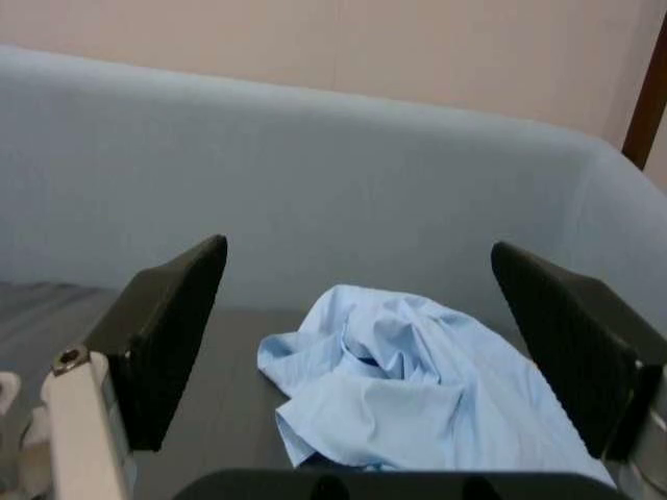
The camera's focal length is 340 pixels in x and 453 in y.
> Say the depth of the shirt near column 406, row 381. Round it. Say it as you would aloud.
Forty-five centimetres
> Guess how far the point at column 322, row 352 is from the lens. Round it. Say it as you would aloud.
Fifty-five centimetres
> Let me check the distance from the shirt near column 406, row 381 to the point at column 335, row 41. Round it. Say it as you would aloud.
Sixty-one centimetres
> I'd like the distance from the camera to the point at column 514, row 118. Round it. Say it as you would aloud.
Eighty-seven centimetres
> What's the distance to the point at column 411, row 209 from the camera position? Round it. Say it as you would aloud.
Seventy-seven centimetres
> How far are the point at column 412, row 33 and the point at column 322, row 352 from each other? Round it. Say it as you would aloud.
Sixty centimetres
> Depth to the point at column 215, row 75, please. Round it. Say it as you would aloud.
Eighty-one centimetres
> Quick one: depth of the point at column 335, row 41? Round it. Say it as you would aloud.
Eighty centimetres
